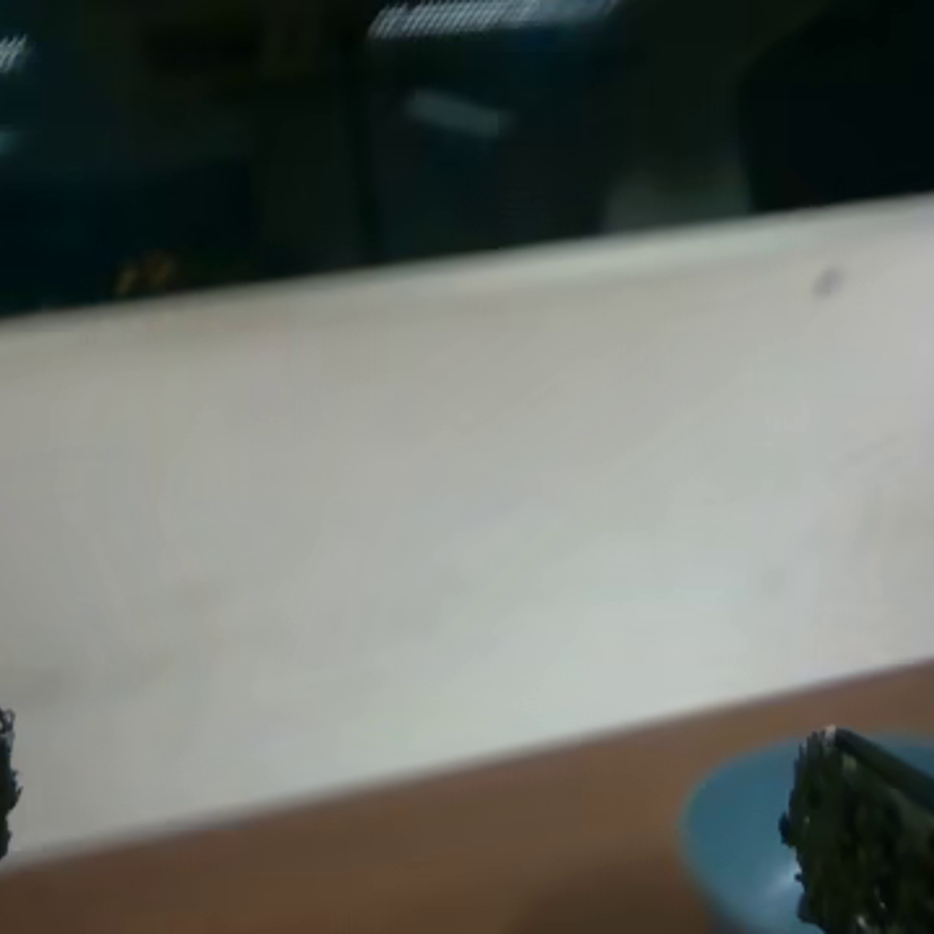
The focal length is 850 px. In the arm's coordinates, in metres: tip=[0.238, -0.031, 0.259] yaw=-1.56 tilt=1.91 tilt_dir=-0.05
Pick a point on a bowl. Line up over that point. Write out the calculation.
Bowl: at (740, 860)
Where the gripper would land: below the picture
Gap right in the picture ≈ 0.123 m
Gap up in the picture ≈ 0.277 m
Picture right, in the arm's axes = (cos(yaw), sin(yaw)) = (cos(-1.56), sin(-1.56)) = (0.011, -1.000)
Picture up, in the arm's axes = (-sin(yaw), cos(yaw)) = (1.000, 0.011)
Move = gap right · picture right + gap up · picture up = 0.123 · (0.011, -1.000) + 0.277 · (1.000, 0.011) = (0.278, -0.120) m
Goal = tip + move = (0.238, -0.031) + (0.278, -0.120) = (0.516, -0.151) m
Length of the move = √(0.278² + (-0.120)²) = 0.303 m
Lined up before the move (within 0.02 m)? 0.303 ≥ 0.02, so no
